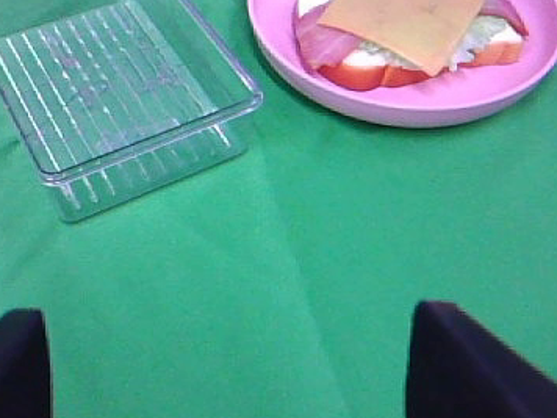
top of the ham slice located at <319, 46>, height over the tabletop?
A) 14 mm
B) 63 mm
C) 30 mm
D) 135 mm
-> C) 30 mm
